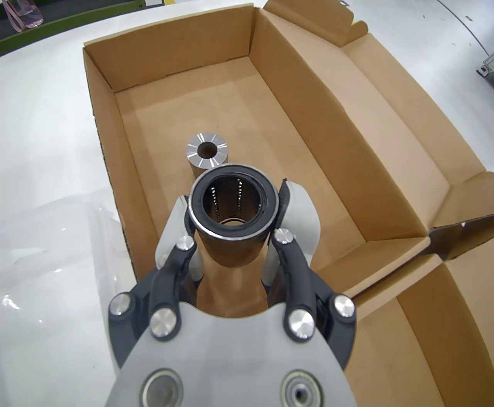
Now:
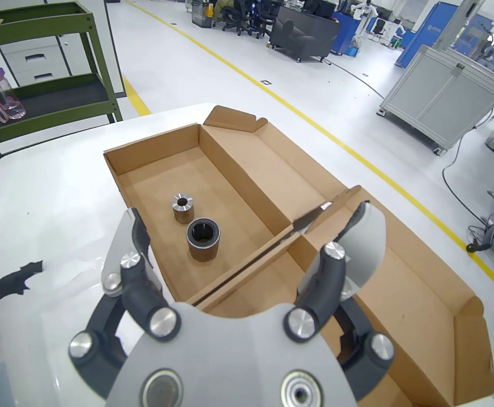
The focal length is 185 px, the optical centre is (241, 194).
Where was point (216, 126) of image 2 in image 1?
[285, 18]
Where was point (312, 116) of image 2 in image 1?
[396, 57]
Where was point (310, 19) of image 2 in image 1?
out of view
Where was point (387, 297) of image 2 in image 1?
out of view
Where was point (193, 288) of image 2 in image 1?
[211, 308]
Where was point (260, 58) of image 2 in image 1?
out of view
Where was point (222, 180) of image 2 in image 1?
[282, 121]
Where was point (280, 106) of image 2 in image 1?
hidden
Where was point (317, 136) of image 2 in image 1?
hidden
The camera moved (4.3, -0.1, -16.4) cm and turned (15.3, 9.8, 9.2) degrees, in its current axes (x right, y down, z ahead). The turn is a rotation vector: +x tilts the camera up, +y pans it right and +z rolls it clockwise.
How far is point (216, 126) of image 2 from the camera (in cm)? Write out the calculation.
Same point in image 1: (285, 18)
Lens distortion: too large to triangulate
Depth ≈ 46.3 cm
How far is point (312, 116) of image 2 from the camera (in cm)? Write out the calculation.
Same point in image 1: (396, 57)
Lens distortion: too large to triangulate
Depth ≈ 180.5 cm
